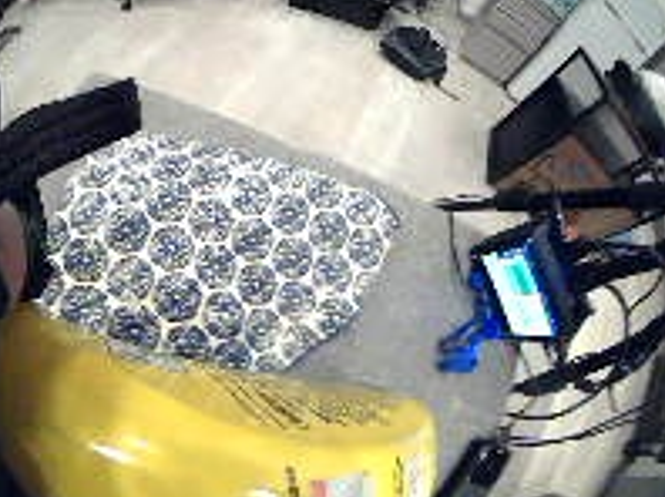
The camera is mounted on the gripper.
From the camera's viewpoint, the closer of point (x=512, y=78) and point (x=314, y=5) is point (x=314, y=5).
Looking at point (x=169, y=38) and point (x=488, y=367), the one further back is point (x=169, y=38).
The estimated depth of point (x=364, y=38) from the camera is 1114mm.
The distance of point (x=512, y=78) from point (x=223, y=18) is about 1866mm.
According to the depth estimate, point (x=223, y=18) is 950mm from the camera.
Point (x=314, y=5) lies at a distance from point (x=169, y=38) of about 818mm.
